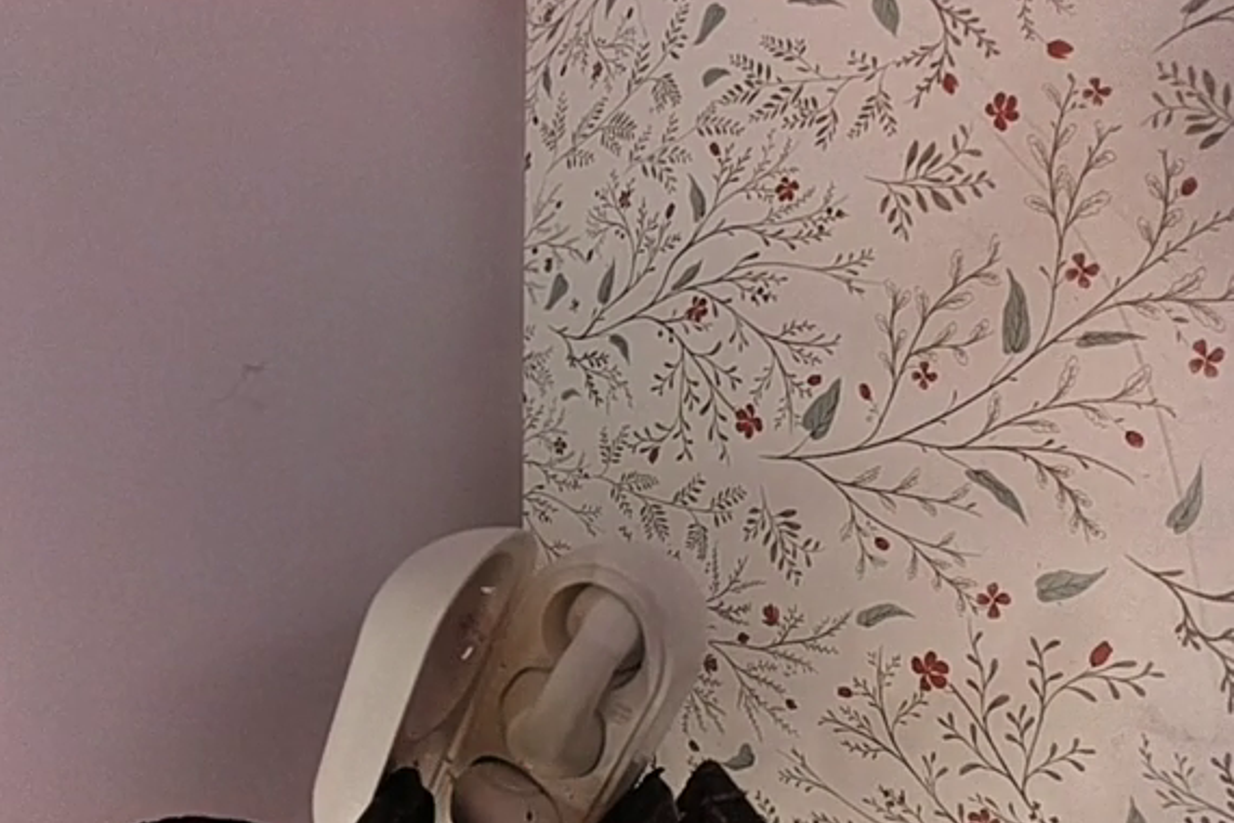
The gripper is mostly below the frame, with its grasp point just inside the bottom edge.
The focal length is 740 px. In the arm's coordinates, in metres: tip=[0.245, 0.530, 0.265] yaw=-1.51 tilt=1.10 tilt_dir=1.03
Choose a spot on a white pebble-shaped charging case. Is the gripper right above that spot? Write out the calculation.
White pebble-shaped charging case: pixel (466, 637)
Going straight down, the gripper lands at: (1103, 570)
Error right in the image: about -0.007 m
Error up in the image: about 0.023 m, after correcting for the viewing angle (in raw pixels, the point is below the landing spot)
Image right, in the arm's axes = (cos(yaw), sin(yaw)) = (cos(-1.51), sin(-1.51)) = (0.061, -0.998)
Image up, in the arm's axes = (-sin(yaw), cos(yaw)) = (0.998, 0.061)
Move = error right * image right + error up * image up = -0.007 * (0.061, -0.998) + 0.023 * (0.998, 0.061) = (0.023, 0.008) m
New position = tip + move = (0.245, 0.530) + (0.023, 0.008) = (0.268, 0.538) m
Distance to move = sqrt(0.023^2 + 0.008^2) = 0.024 m
Lined up (within 0.02 m)? 0.024 >= 0.02, so no
